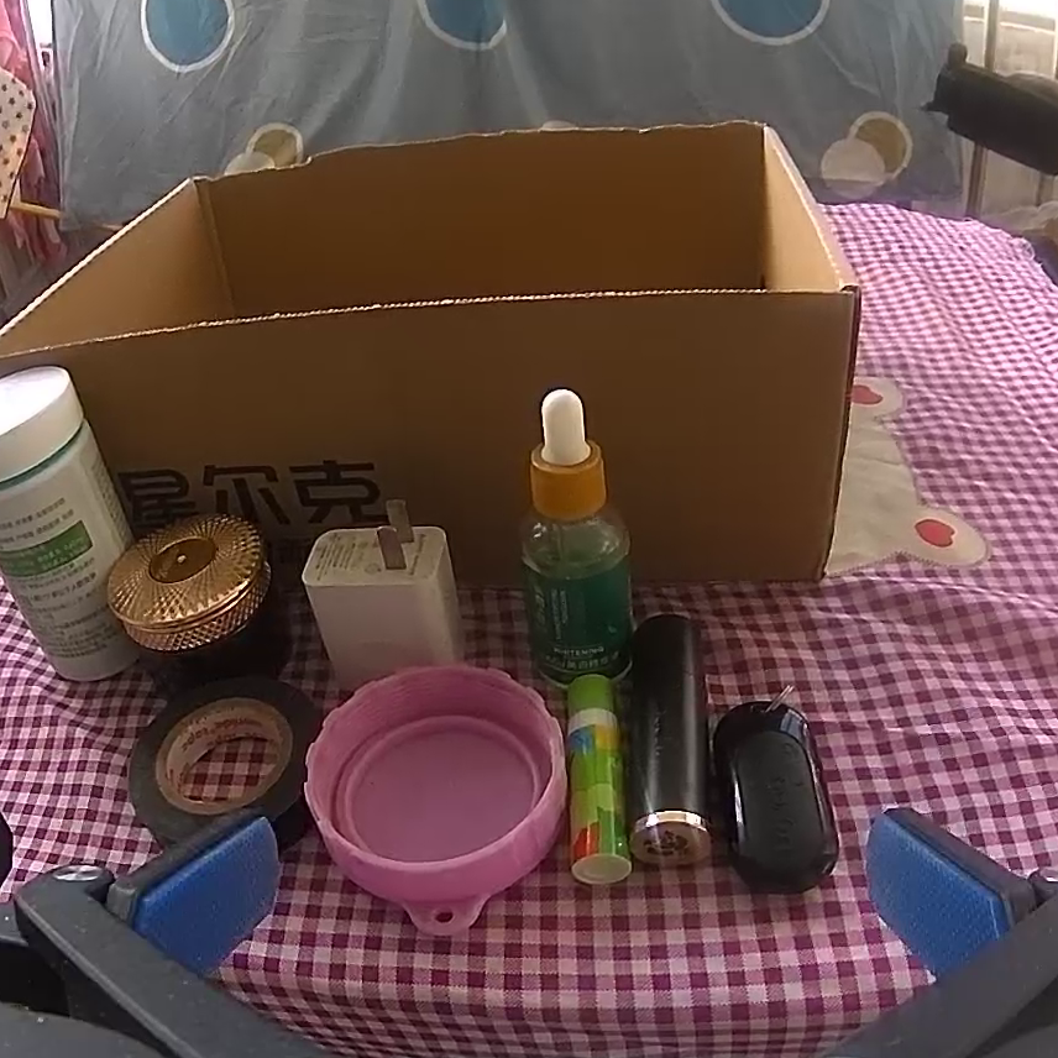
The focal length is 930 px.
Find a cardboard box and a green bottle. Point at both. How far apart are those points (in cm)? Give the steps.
Cardboard box: pixel (289, 347), depth ≈ 26.3 cm
Green bottle: pixel (571, 543), depth ≈ 25.2 cm
Difference across the image ≈ 10.5 cm
Depth difference = 26.3 - 25.2 = 1.1 cm
Distance = √(difference across the image² + depth difference²) = √(10.5² + 1.1²) = 10.6 cm
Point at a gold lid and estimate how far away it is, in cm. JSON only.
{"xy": [187, 582], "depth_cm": 27.2}
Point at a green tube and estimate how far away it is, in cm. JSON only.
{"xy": [598, 833], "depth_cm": 23.0}
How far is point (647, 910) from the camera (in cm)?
22.7
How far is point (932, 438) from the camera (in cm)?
37.9
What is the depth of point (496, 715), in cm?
26.5
